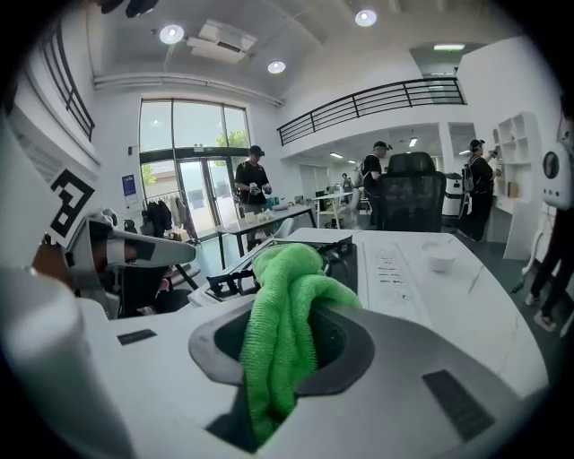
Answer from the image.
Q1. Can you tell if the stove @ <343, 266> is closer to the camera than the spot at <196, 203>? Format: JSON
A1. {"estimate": true}

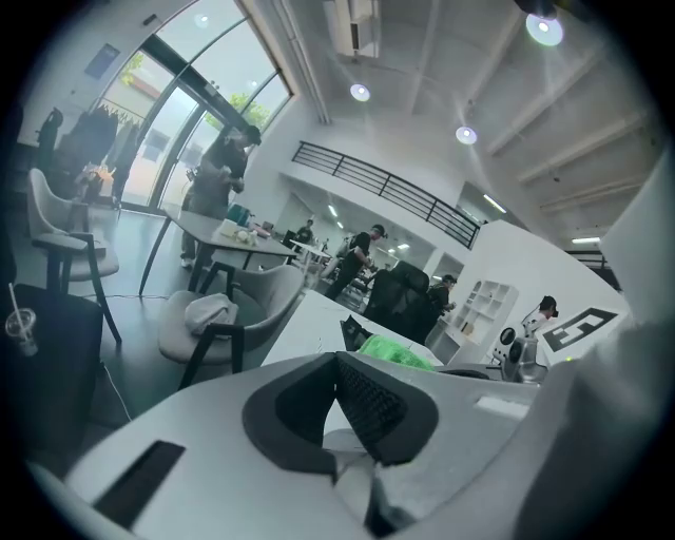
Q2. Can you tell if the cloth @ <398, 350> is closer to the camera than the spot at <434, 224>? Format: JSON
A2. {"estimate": true}

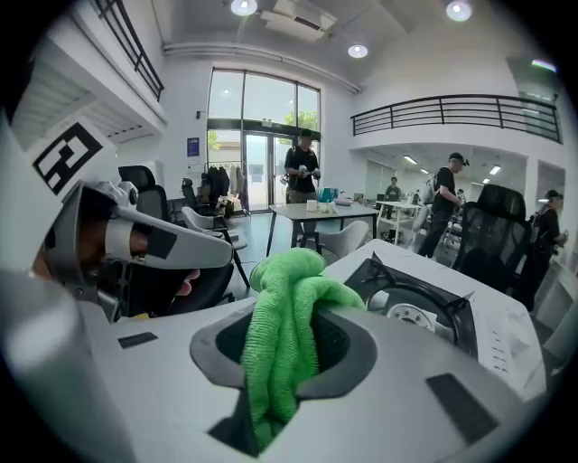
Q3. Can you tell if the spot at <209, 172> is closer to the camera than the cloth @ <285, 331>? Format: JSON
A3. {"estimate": false}

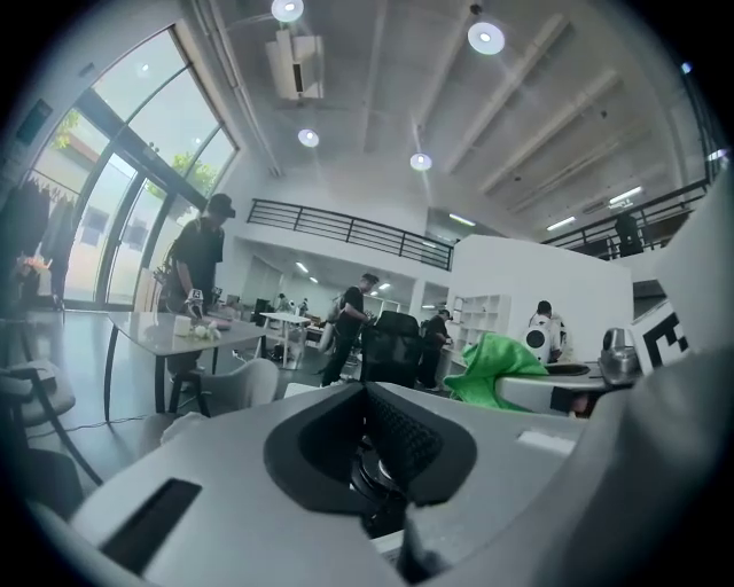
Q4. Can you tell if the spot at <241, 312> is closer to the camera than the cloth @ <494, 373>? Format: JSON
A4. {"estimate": false}

